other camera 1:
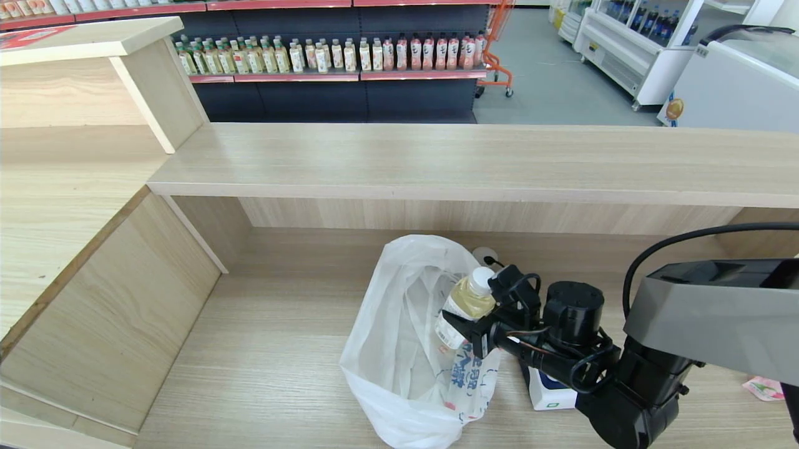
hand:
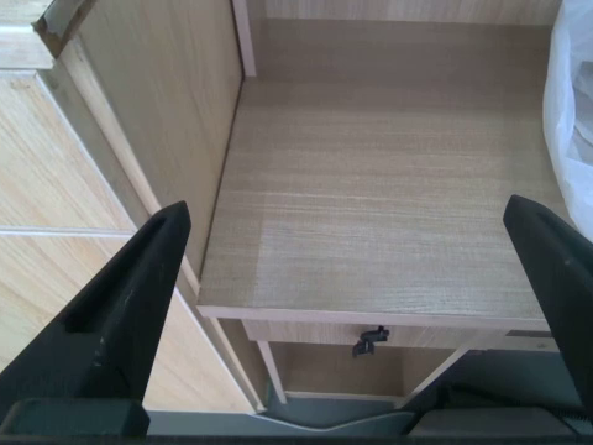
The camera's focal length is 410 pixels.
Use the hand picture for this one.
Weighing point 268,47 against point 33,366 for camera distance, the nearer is point 33,366.
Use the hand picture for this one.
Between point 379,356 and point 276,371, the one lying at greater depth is point 379,356.
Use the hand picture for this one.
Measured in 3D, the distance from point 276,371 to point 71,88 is 59 cm.
